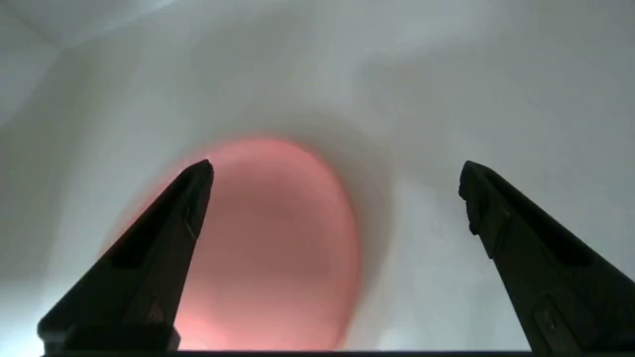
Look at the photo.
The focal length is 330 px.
<question>Camera-wise, the spot at (499, 43) or the spot at (334, 28), which is closer?</question>
<answer>The spot at (499, 43)</answer>
<question>please estimate depth for the spot at (628, 38)
Use centimetres.</question>
<answer>About 12.7 centimetres</answer>
<question>Checking: how far is the spot at (313, 35) from my camera right now? Use centimetres.</question>
<answer>About 21.7 centimetres</answer>
<question>Which lies at a shorter distance from the camera: the spot at (342, 22) or the spot at (526, 29)?</question>
<answer>The spot at (526, 29)</answer>
<question>How distant is the spot at (628, 38) from the spot at (526, 29)? Use centimetres.</question>
<answer>About 3.6 centimetres</answer>
